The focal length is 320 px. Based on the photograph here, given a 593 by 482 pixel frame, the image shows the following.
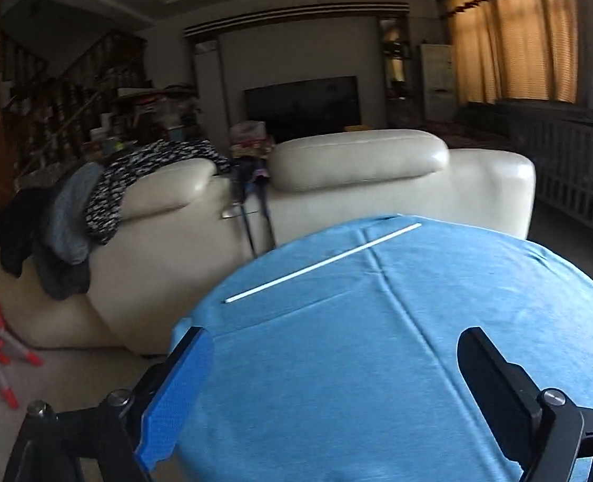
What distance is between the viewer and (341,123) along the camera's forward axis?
443.6 cm

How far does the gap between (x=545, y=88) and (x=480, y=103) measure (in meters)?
1.17

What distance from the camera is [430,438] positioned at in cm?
31.2

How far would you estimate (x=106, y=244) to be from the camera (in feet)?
3.07

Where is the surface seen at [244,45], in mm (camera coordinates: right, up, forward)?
(-851, 2884, 4135)

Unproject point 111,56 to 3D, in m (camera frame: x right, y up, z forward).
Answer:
(-2.426, 2.313, 3.127)

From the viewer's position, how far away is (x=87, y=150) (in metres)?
2.56

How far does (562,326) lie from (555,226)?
2.08 meters

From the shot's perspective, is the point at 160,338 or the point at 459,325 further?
the point at 160,338

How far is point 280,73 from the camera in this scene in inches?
168.86

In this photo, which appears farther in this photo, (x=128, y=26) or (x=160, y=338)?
(x=128, y=26)

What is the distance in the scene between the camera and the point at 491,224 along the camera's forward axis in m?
0.90

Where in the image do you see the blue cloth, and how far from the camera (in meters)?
(413, 353), 0.449 meters

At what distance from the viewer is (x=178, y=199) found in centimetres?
89.8

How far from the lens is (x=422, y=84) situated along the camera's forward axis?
13.329ft

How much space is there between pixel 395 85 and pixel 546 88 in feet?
8.28

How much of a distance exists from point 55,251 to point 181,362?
3.446ft

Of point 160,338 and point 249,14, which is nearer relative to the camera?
point 160,338
